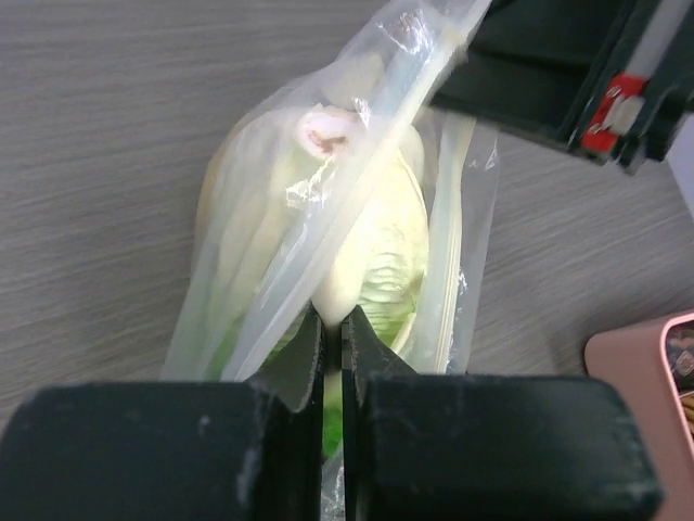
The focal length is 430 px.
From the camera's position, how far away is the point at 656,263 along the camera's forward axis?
481 millimetres

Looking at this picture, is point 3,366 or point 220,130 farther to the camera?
point 220,130

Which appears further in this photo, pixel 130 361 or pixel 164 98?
pixel 164 98

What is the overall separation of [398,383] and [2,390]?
302 mm

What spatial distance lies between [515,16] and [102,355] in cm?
28.6

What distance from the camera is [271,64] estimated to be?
0.36 m

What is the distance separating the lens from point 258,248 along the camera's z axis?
13.5 cm

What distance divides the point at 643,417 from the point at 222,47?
465 mm

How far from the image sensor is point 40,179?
279mm

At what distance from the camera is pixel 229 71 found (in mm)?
345

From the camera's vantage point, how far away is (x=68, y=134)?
29.1 centimetres

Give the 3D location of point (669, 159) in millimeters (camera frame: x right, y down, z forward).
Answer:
(410, -132, 537)

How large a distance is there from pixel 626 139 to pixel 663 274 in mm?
467

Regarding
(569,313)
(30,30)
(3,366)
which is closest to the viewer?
(3,366)

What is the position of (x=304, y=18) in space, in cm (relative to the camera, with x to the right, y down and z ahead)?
(-4.0, -22.1, 38.3)

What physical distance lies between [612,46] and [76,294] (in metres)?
0.30

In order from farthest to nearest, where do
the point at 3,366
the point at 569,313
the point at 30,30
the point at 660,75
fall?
1. the point at 569,313
2. the point at 30,30
3. the point at 3,366
4. the point at 660,75

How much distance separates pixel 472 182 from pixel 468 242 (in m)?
0.06

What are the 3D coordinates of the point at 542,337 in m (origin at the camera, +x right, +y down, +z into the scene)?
(0.183, 0.069, 0.397)

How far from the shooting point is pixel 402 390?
0.04 m

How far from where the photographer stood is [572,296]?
422 millimetres

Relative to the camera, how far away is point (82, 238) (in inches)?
11.00

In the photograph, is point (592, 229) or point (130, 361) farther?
point (592, 229)
